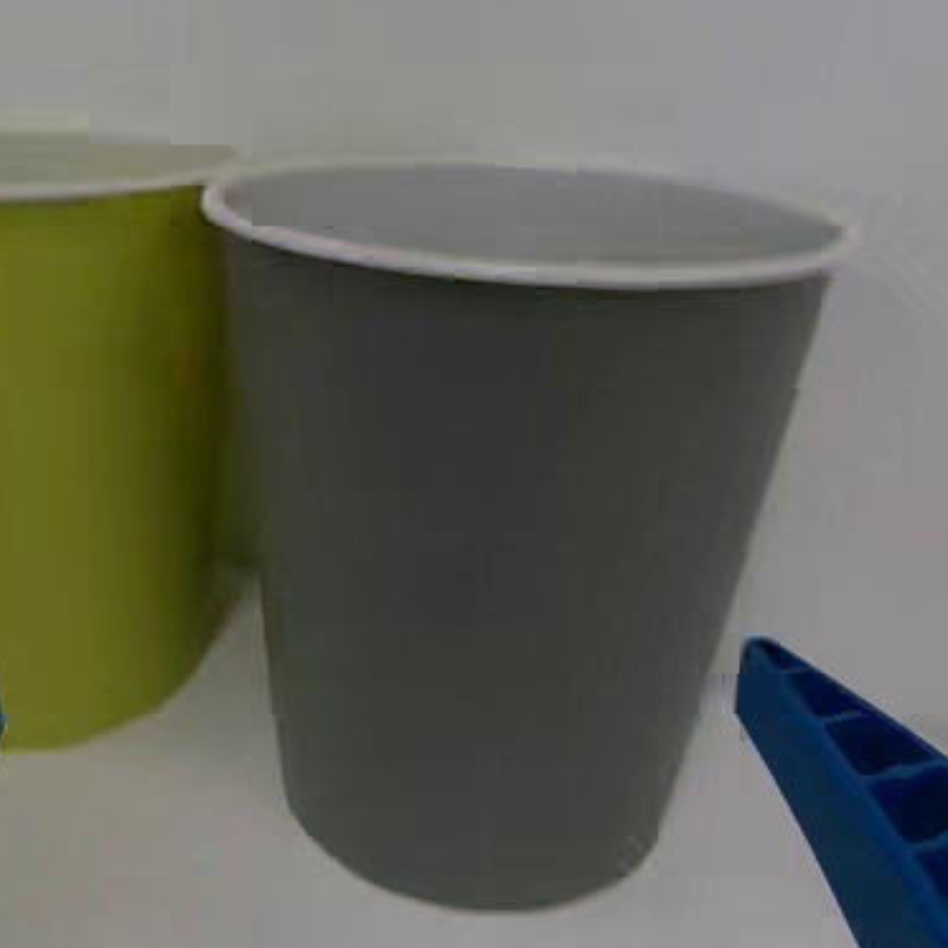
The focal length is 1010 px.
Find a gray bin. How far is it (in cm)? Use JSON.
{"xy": [527, 542], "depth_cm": 27.3}
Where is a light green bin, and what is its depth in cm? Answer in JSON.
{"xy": [3, 440], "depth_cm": 34.1}
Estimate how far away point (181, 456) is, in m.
0.398
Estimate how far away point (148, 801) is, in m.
0.379
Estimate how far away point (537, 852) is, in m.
0.327
